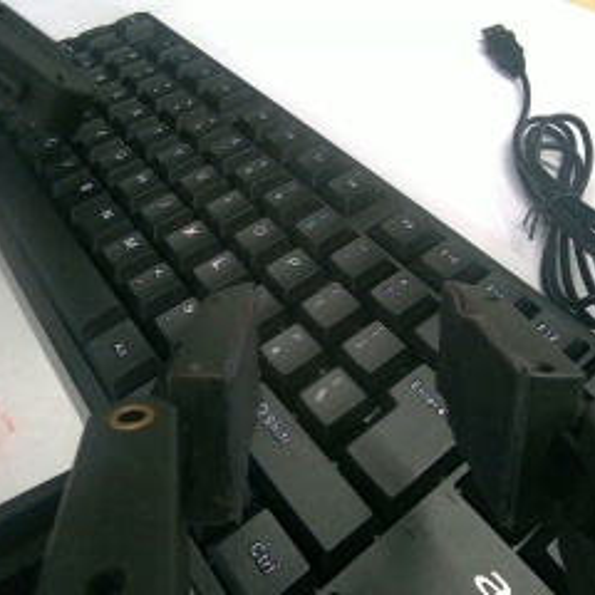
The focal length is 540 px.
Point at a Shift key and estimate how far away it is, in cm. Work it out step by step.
Location: (323, 514)
Edge pixels: (270, 502), (325, 457)
Apparent size = √((325 − 270)² + (502 − 457)²) = 71 px
Real size ≈ 1.7 cm
Depth = focal length × real size ÷ apparent size = 540 × 1.7 ÷ 71 = 12.9 cm
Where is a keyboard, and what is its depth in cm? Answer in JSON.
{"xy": [199, 197], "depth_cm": 19.8}
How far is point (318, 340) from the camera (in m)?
0.158
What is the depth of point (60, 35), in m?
0.327
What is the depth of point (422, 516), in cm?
12.7
